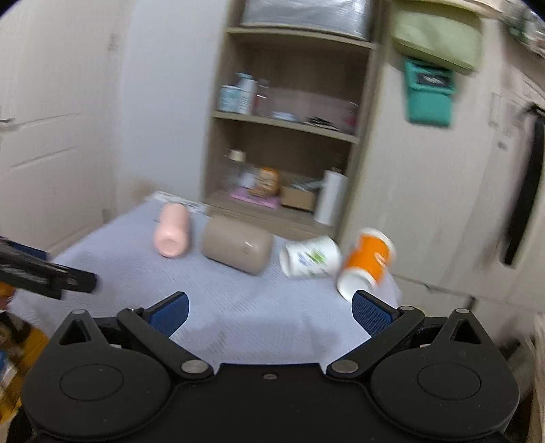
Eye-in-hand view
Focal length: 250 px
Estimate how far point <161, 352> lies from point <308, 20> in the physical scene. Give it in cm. The distance is about 81.8 centimetres.
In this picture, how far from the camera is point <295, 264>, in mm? About 394 millimetres.
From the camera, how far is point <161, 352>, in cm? It's 6.1 centimetres away.
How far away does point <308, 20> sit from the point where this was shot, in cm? 52.8 centimetres or so.
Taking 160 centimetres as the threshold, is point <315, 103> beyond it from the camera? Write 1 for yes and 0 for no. 0
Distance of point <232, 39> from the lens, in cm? About 67.3 centimetres from the camera.
